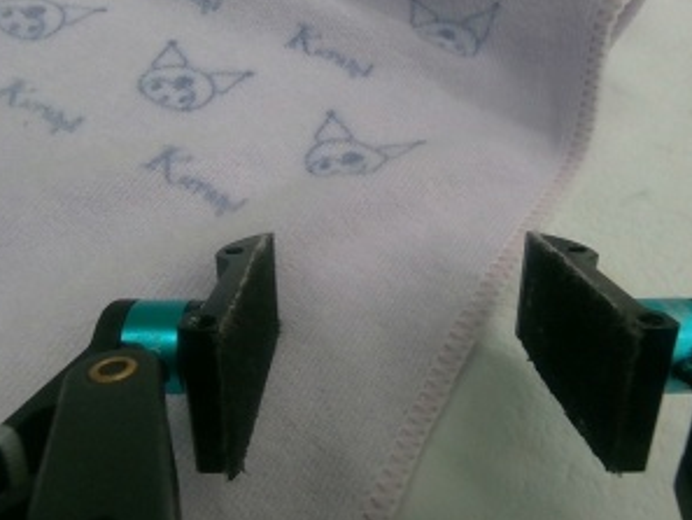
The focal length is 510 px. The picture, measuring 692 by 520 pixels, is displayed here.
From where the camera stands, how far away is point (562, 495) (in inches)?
3.79

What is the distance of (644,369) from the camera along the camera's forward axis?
0.07 metres

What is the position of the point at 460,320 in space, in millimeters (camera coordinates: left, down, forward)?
(-22, 12, 100)

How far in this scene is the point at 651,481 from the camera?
99 mm

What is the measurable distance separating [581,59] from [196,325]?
113mm

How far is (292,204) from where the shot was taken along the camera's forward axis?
107mm

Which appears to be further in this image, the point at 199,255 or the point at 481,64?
the point at 481,64

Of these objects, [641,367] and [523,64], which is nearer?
[641,367]

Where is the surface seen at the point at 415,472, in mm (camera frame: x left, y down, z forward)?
(-13, 40, 96)

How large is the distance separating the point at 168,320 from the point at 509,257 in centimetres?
6.5

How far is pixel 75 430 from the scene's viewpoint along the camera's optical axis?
0.05m

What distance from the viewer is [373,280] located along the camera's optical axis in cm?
9.8

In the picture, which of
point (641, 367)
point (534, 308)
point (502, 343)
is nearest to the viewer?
point (641, 367)

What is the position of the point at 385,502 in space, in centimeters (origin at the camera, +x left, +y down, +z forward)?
(-0.7, 4.4, 9.2)

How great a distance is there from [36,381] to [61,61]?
87 mm

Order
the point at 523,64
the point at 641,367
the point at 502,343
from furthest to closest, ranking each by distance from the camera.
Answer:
the point at 523,64
the point at 502,343
the point at 641,367

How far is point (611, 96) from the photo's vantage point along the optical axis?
0.15 m

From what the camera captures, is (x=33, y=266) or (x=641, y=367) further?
(x=33, y=266)

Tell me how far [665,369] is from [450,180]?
5.8 centimetres

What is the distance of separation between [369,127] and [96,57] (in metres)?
0.08

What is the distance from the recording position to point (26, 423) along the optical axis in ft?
0.20

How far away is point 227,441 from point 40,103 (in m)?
0.10

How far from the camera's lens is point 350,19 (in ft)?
0.46
